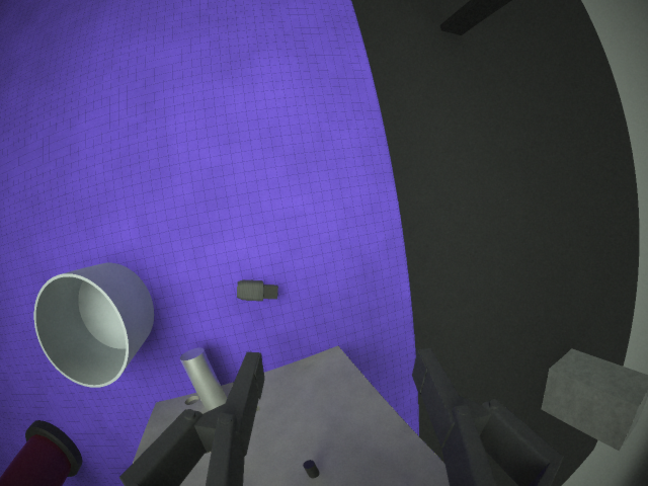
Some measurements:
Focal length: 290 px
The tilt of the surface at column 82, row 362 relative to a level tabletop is 89 deg.
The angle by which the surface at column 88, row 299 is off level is 0 deg.
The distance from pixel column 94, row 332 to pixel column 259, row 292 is 7.4 in.
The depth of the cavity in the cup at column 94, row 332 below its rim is 3.0 in.
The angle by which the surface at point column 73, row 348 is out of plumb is 1 deg.
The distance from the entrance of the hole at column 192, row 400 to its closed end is 0.2 in.
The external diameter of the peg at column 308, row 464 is 0.3 in.
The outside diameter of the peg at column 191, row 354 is 1.0 in.
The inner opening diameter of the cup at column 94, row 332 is 3.6 in.
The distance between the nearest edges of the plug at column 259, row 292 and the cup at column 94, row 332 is 3.4 in.
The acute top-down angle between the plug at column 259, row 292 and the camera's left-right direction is 5 deg.
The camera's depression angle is 74 deg.
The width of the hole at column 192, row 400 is 0.7 in.
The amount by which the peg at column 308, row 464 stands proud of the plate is 0.4 in.
